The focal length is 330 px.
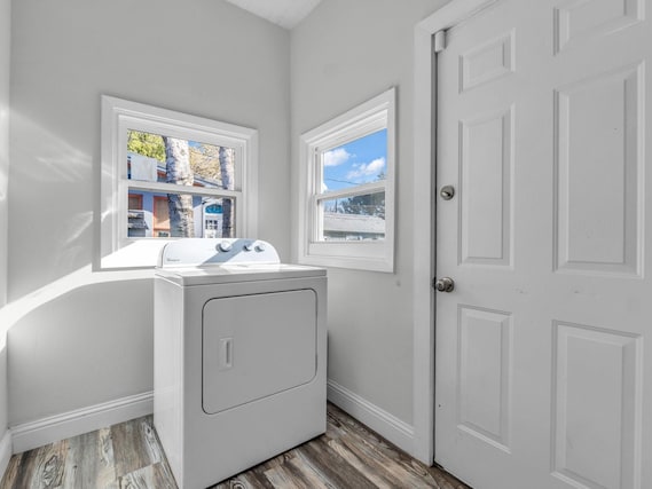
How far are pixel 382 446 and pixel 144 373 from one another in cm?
145

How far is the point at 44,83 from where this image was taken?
1723mm

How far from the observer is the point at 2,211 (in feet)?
5.12

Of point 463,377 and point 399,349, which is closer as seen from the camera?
point 463,377

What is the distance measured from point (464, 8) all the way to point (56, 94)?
205 centimetres

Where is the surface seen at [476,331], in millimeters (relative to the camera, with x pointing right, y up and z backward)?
(638, -369, -1388)

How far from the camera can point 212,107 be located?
2252 mm

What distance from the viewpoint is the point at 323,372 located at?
70.6 inches

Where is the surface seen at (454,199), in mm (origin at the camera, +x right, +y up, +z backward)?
(579, 201, -1475)

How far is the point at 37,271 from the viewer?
171 cm

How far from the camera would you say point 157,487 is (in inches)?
55.8

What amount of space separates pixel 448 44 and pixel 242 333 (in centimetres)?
161

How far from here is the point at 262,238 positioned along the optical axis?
2473 millimetres

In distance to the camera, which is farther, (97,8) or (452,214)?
(97,8)

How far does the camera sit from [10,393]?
1.64 meters

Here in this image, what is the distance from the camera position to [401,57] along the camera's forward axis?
169 cm

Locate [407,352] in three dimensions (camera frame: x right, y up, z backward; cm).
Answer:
(42, -55, -167)

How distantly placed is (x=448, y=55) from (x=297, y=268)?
124cm

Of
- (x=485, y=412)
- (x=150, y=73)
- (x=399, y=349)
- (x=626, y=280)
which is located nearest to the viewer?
(x=626, y=280)

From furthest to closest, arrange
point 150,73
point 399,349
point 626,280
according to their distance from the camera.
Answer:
point 150,73, point 399,349, point 626,280

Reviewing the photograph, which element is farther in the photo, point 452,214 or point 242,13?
point 242,13

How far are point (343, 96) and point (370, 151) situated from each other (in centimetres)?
40

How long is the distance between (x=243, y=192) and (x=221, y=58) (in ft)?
3.04
